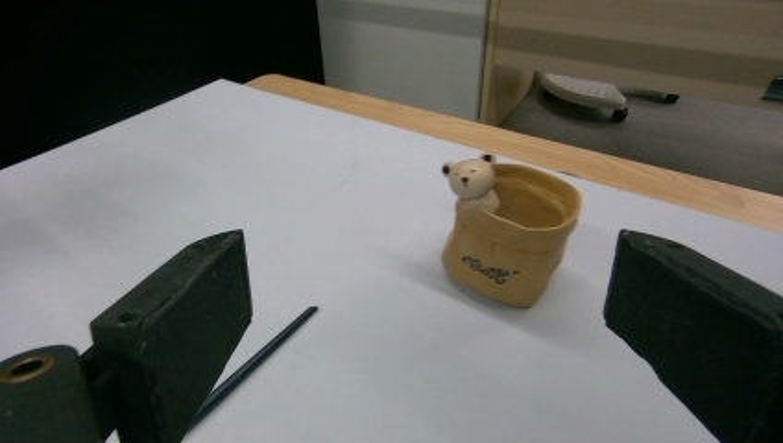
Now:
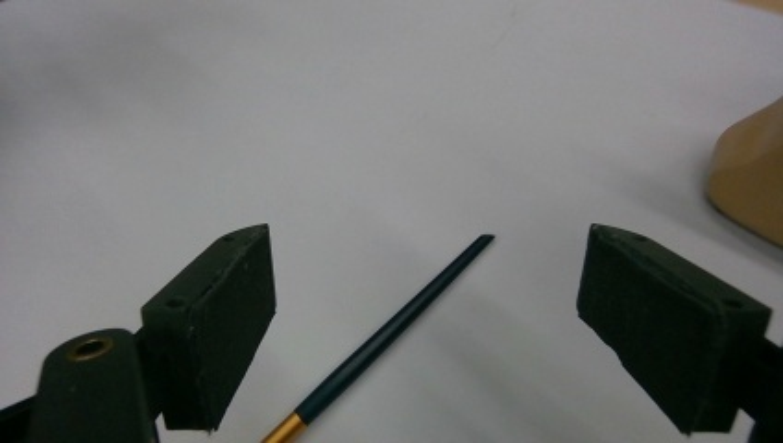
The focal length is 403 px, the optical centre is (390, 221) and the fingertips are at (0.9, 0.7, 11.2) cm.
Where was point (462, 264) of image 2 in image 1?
[290, 331]
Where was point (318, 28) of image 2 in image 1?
[222, 180]
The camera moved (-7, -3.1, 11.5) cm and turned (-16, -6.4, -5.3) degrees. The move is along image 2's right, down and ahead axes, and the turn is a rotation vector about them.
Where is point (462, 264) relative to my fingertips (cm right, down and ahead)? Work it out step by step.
Same point in image 1: (290, 331)
Lens distortion: small
Corrected for the turn = (290, 331) rotated by (16, 6.4, 5.3) degrees = (335, 208)
Parallax in x = 335 - 462 = -127 px
Pixels from centre = 335 - 390 = -55 px
Depth = (focal length * move right - pixels from centre * move ahead) / parallax = (403 * (-7) - (-55) * 11.5) / (-127) = (-2821 - (-632.5)) / (-127) = -2188.5 / (-127) = 17.2 cm
Right of the camera = (x - centre x) * depth / focal length = (462 - 390) * 17.2 / 403 = 3.1 cm
Down from the camera = (y - centre y) * depth / focal length = (264 - 221) * 17.2 / 403 = 1.8 cm
From the fingertips = (right, down, depth) - fingertips = (3.1, 1.8, 17.2) - (0.9, 0.7, 11.2) = (2.2, 1.1, 6.0) cm
Between the fingers? no
